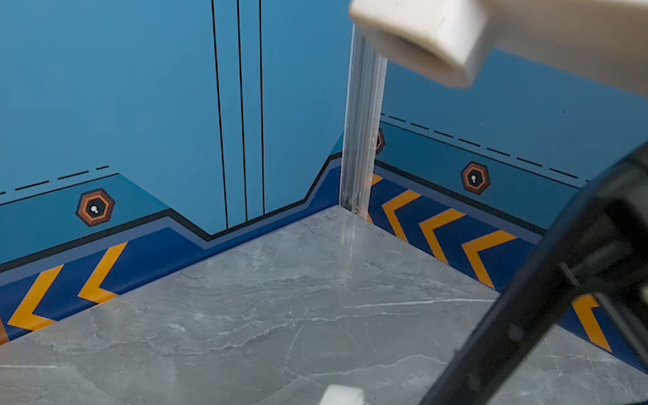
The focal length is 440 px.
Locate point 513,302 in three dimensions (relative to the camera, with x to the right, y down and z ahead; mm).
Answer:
(38, 20, 92)

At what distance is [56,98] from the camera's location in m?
0.469

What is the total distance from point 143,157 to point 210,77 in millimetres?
131

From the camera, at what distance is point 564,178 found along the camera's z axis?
60.2 cm

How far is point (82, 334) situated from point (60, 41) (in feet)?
0.993

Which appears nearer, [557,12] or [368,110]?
[557,12]

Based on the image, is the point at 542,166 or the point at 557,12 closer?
the point at 557,12

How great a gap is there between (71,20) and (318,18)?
34.4 centimetres

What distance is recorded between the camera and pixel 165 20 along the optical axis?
0.528 m

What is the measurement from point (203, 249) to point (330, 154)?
278 millimetres

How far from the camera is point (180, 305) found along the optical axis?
0.551m

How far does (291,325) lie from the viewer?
21.03 inches

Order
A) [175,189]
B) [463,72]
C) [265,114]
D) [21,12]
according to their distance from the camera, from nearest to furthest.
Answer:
[463,72] → [21,12] → [175,189] → [265,114]

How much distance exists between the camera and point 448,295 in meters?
0.610

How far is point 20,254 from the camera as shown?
0.483m

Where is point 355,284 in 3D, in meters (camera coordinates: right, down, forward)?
(0.042, 0.109, 0.615)

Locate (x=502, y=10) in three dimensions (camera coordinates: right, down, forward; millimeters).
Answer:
(39, -39, 108)

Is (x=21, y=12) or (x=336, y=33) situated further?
(x=336, y=33)

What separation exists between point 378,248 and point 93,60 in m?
0.452

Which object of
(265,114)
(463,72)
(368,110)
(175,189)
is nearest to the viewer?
(463,72)

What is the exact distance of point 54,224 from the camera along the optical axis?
50.1cm

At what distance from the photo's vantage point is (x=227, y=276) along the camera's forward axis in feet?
2.003

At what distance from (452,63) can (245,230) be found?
2.074 ft
